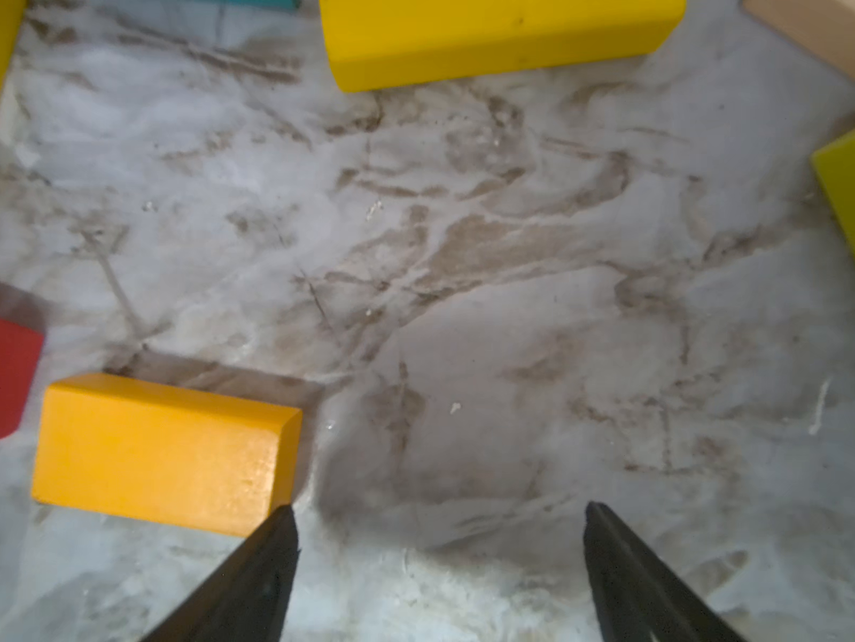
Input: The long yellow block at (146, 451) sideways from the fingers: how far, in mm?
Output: Roughly 75 millimeters left for the long yellow block at (146, 451).
